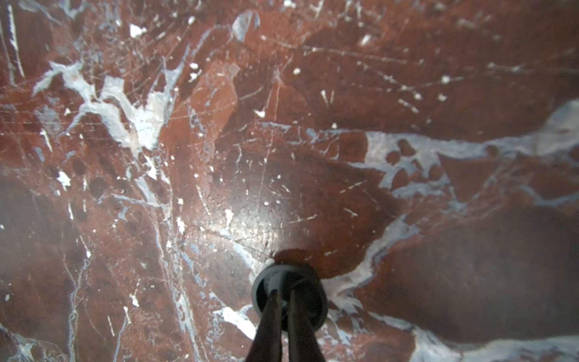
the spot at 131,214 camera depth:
4.6in
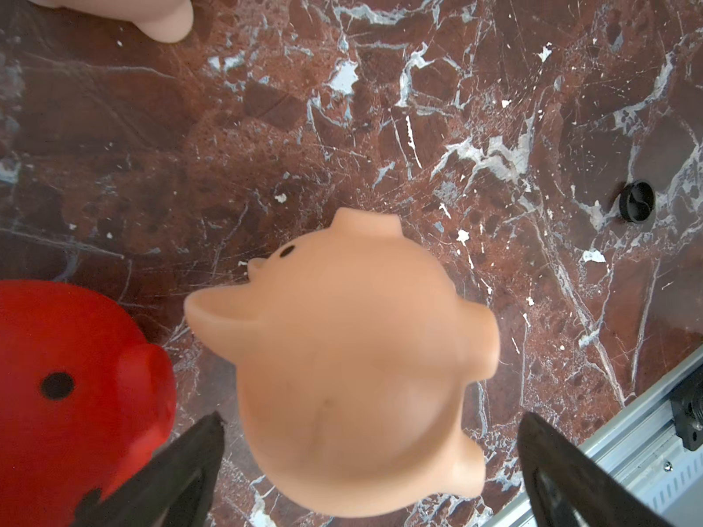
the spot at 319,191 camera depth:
7.2in
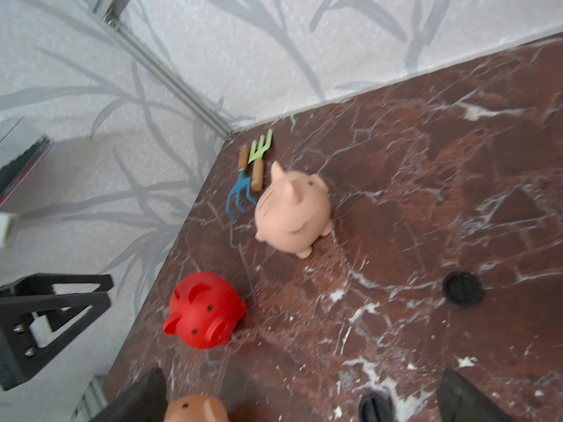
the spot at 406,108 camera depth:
17.2in
